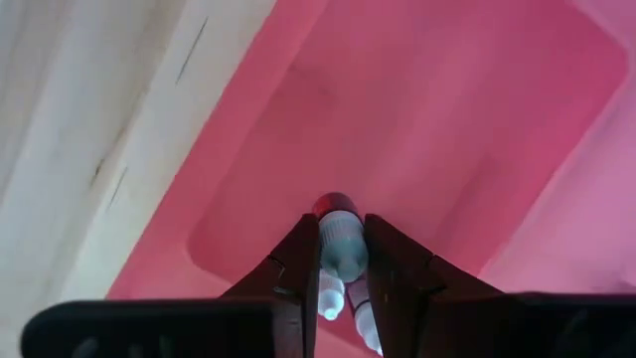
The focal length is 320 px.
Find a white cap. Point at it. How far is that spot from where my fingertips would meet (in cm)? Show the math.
Where the fingertips would meet: pixel (348, 235), depth ≈ 10.9 cm
White cap: pixel (345, 255), depth ≈ 9.3 cm
Forward = object depth - fingertip depth = 9.3 - 10.9 = -1.6 cm
Right of the fingertips ≈ -0.2 cm
Down from the fingertips ≈ 0.3 cm
Straight-line distance = sqrt(forward^2 + right^2 + down^2) = sqrt((-1.6)^2 + (-0.2)^2 + 0.3^2) = 1.6 cm
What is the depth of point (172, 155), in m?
0.169
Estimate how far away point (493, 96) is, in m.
0.178
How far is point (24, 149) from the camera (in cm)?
16.2
